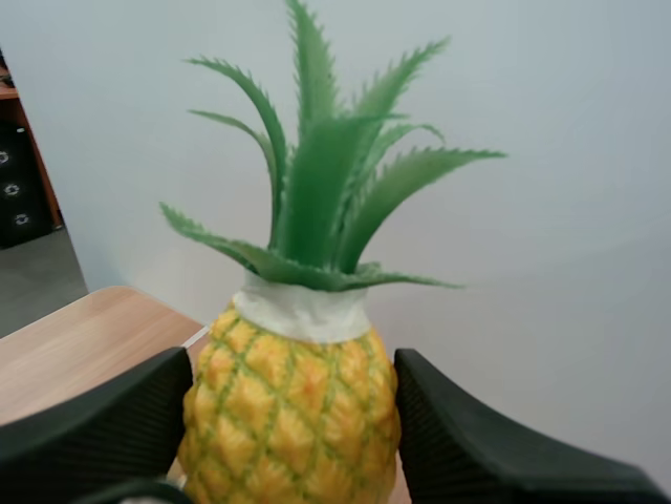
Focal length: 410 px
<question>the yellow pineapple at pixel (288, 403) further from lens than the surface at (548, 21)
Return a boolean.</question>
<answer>false</answer>
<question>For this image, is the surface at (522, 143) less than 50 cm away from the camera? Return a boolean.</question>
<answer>true</answer>
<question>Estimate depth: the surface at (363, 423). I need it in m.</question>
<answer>approx. 0.094 m</answer>
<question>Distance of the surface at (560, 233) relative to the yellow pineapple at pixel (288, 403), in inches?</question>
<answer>approx. 12.4 in</answer>
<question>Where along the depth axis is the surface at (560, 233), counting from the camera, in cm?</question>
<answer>approx. 33.2 cm</answer>
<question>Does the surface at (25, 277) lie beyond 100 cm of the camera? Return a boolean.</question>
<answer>true</answer>
